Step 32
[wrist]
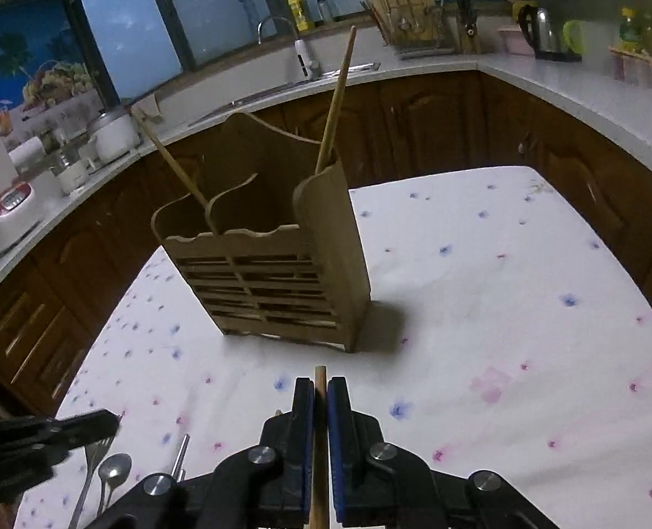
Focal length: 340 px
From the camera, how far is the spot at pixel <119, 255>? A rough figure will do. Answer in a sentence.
The camera is separated from the spot at pixel <119, 255> by 1197 mm.
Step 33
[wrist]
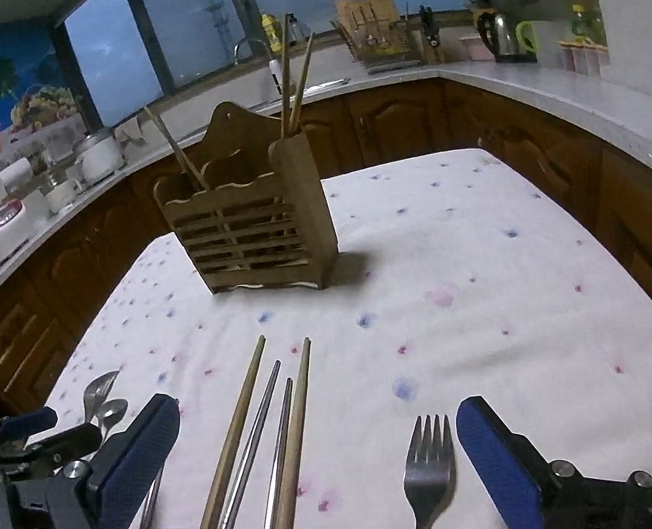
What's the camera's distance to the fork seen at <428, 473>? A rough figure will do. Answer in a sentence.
From where the picture was taken, the fork seen at <428, 473> is about 148 mm away.
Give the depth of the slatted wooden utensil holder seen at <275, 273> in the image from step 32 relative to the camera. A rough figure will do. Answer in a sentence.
The distance between the camera and the slatted wooden utensil holder seen at <275, 273> in the image from step 32 comes out to 238 mm.
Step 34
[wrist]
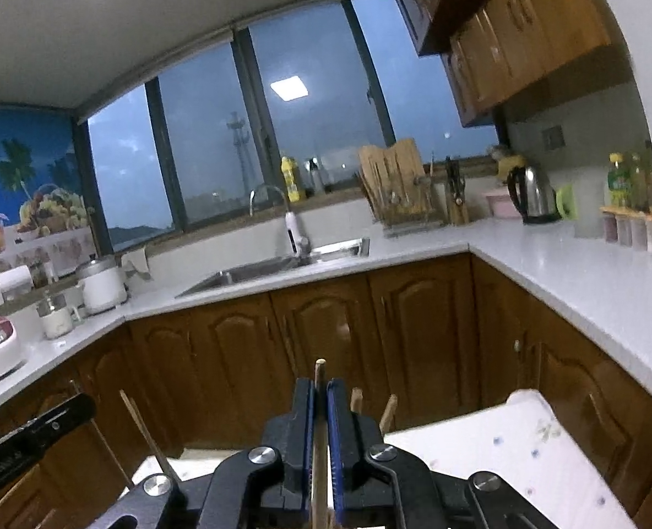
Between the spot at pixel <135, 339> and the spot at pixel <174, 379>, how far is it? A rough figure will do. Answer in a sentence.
The actual distance between the spot at pixel <174, 379> and the spot at pixel <135, 339> is close to 254 mm.
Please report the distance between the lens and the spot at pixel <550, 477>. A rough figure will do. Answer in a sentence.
The spot at pixel <550, 477> is at a depth of 255 mm.
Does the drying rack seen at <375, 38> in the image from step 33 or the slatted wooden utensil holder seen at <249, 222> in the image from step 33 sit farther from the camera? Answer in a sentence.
Between the drying rack seen at <375, 38> in the image from step 33 and the slatted wooden utensil holder seen at <249, 222> in the image from step 33, the greater distance from the camera belongs to the drying rack.
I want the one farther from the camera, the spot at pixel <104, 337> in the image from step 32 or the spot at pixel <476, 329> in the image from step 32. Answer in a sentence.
From the camera's viewpoint, the farther of the spot at pixel <104, 337> in the image from step 32 and the spot at pixel <476, 329> in the image from step 32 is the spot at pixel <104, 337> in the image from step 32.
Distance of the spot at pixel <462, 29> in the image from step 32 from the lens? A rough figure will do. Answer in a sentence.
The spot at pixel <462, 29> in the image from step 32 appears at a camera distance of 1121 mm.
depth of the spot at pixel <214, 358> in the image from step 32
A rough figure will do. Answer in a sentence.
Seen from the camera, the spot at pixel <214, 358> in the image from step 32 lies at a depth of 298 mm.
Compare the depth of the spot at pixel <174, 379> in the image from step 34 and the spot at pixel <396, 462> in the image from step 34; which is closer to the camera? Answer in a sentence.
In the comparison between the spot at pixel <174, 379> in the image from step 34 and the spot at pixel <396, 462> in the image from step 34, the closer to the camera is the spot at pixel <396, 462> in the image from step 34.
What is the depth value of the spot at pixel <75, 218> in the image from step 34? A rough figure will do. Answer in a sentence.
The estimated depth of the spot at pixel <75, 218> in the image from step 34 from the camera is 1786 mm.
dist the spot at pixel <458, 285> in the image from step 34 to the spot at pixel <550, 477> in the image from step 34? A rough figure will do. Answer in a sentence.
A string stretched from the spot at pixel <458, 285> in the image from step 34 to the spot at pixel <550, 477> in the image from step 34 would measure 883 mm.
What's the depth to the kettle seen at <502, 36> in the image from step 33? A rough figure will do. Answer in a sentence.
The distance between the camera and the kettle seen at <502, 36> in the image from step 33 comes out to 983 mm.
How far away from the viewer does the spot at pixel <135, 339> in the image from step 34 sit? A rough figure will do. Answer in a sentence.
The camera is separated from the spot at pixel <135, 339> in the image from step 34 by 1309 mm.
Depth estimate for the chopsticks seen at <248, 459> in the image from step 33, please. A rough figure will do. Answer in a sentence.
The distance from the camera to the chopsticks seen at <248, 459> in the image from step 33 is 185 mm.
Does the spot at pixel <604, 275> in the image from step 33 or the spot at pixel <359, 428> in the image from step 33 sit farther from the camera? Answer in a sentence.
Of the spot at pixel <604, 275> in the image from step 33 and the spot at pixel <359, 428> in the image from step 33, the one sitting further away is the spot at pixel <604, 275> in the image from step 33.
